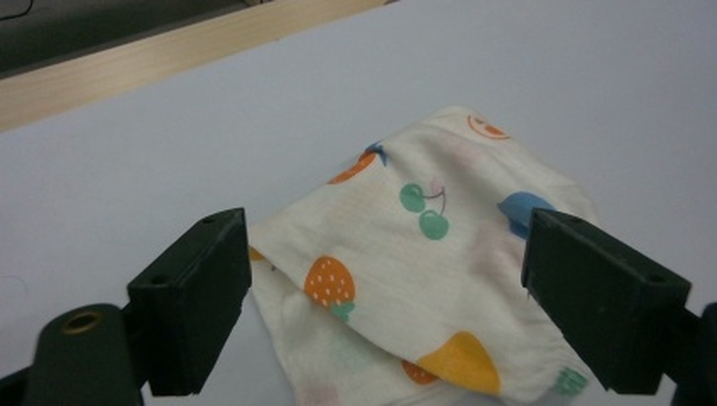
### Figure out whether the cloth near (398,271) or pixel (626,217) is nearer the camera.
The cloth near (398,271)

### depth from camera for pixel (469,307)
I need it in meters.
0.150 m

### What is the distance between the camera and pixel (381,122) (meters)?
0.243 m

